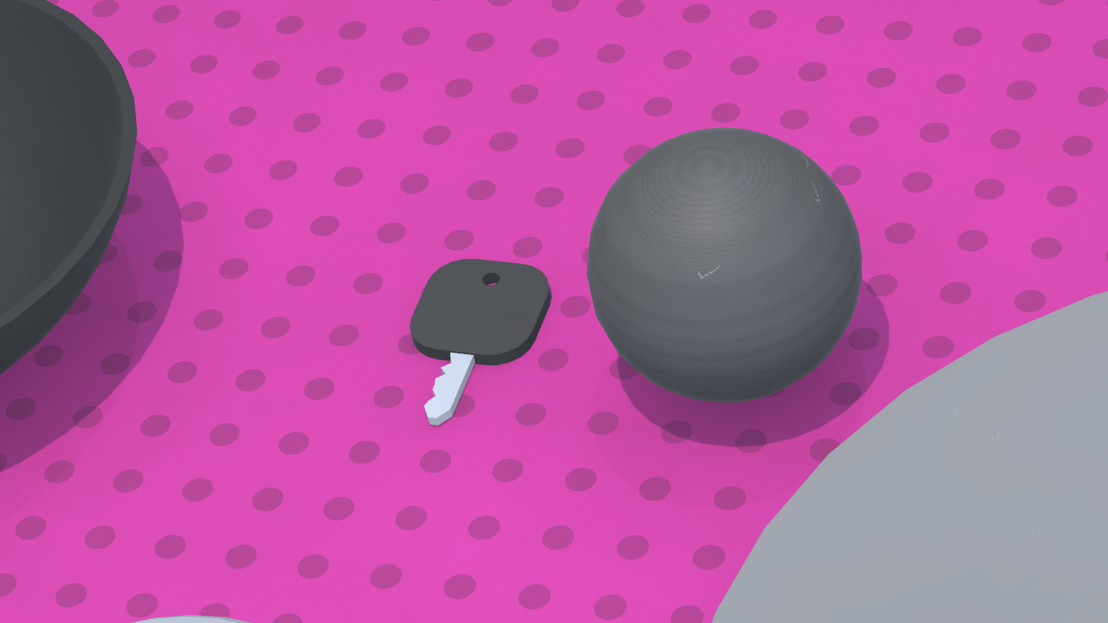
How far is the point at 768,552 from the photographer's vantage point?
0.75 m

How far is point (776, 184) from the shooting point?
0.77m

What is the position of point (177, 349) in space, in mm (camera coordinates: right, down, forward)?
(-82, 8, 844)

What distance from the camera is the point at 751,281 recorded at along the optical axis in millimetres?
767

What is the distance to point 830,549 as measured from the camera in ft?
2.46

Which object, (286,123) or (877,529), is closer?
(877,529)

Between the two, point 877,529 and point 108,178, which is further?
point 108,178

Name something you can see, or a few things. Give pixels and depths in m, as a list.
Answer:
- ball (724, 265): 0.767 m

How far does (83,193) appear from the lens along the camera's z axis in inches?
33.84

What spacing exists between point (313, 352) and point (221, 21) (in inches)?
4.66

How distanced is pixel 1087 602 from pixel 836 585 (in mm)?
49

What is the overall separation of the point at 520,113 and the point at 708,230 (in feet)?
0.41

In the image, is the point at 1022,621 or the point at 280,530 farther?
the point at 280,530

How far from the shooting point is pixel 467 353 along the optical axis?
32.46 inches

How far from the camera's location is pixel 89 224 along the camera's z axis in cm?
85.1

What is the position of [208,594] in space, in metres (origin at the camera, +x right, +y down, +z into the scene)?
(-0.071, 0.058, 0.791)

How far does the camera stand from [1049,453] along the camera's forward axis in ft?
2.51

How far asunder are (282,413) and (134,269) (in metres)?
0.06
